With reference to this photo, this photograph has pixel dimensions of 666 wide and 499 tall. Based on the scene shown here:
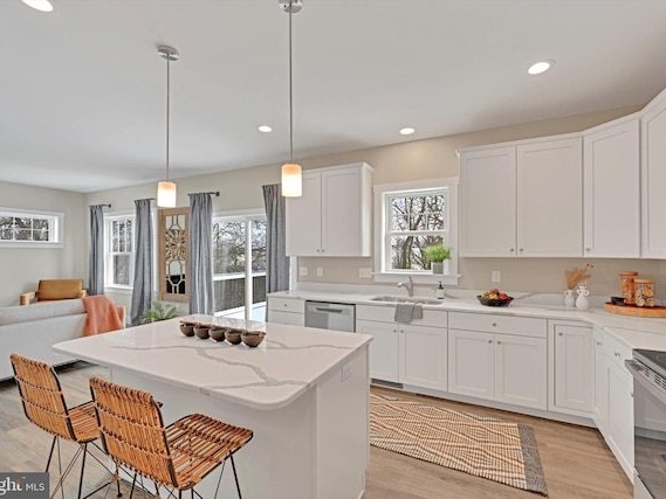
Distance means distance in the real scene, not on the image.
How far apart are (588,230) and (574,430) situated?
1.63 meters

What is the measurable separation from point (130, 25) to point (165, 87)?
0.77 metres

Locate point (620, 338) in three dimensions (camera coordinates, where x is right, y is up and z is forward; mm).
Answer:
(1783, -550, 2034)

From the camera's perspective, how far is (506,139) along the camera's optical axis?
3404 mm

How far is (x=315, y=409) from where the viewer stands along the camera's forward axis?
147 cm

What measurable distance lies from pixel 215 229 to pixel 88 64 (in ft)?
11.0

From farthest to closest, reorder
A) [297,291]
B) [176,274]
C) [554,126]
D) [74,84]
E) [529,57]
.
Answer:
[176,274]
[297,291]
[554,126]
[74,84]
[529,57]

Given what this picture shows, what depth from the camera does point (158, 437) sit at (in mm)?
1249

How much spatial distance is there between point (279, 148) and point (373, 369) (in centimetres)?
287

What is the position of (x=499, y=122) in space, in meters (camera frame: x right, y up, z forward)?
(1.66, 1.28, 3.32)

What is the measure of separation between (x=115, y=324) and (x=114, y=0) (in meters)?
3.76

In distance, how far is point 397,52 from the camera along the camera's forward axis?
2.21 meters

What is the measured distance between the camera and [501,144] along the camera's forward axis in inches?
124

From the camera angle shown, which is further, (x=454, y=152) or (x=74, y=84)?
(x=454, y=152)

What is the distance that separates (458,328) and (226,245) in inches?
153

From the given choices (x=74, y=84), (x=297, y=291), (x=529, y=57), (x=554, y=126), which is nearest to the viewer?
(x=529, y=57)

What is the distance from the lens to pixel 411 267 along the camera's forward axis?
4004 mm

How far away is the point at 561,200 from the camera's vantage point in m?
2.93

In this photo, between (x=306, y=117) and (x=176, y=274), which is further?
(x=176, y=274)

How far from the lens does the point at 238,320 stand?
254 cm

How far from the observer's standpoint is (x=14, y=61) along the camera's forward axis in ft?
7.81

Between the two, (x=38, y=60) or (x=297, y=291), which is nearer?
(x=38, y=60)

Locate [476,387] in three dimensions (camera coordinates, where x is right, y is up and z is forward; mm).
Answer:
(1290, -1234, 2977)
